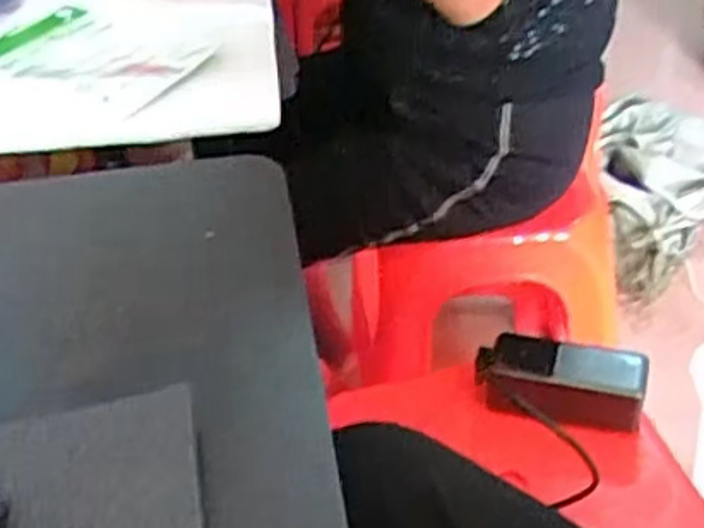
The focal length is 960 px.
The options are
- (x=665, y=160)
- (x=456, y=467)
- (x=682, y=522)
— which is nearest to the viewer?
(x=456, y=467)

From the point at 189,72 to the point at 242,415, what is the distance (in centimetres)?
35.3

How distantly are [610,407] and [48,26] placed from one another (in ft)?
1.80

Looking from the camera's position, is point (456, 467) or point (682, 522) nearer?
point (456, 467)

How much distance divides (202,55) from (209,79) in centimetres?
2.2

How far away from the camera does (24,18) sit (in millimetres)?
820

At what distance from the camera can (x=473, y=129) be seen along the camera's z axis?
966 millimetres

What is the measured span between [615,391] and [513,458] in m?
0.10

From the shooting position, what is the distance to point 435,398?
823 mm

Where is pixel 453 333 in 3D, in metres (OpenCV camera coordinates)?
(0.171, 0.118, 1.623)

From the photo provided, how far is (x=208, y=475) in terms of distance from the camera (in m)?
0.42

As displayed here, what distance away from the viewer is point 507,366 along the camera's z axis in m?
0.81

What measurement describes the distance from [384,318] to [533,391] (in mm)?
296

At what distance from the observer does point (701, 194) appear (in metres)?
1.80

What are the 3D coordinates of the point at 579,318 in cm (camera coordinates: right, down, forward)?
(27.5, 6.5, 115.1)

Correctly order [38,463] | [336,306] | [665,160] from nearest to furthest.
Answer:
[38,463]
[336,306]
[665,160]

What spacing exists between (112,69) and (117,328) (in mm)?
288

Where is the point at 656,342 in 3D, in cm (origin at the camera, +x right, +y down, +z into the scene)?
(52.7, 13.5, 164.2)

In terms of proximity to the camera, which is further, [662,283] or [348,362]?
[662,283]

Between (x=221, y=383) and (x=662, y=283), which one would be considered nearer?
(x=221, y=383)

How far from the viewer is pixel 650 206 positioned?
177.0cm

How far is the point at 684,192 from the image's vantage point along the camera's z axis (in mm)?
1798

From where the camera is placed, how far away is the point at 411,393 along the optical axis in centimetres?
83.7
